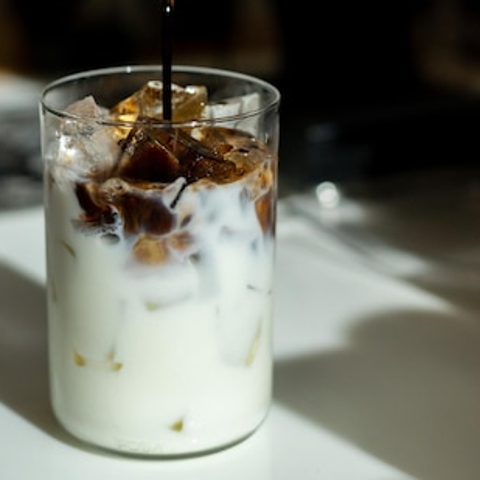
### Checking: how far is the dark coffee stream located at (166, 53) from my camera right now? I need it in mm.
600

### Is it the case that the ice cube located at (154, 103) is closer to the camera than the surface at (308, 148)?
yes

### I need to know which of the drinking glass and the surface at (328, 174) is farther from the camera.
surface at (328, 174)

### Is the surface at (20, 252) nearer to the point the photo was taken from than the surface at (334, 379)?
no

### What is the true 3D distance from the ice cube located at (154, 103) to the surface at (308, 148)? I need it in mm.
203

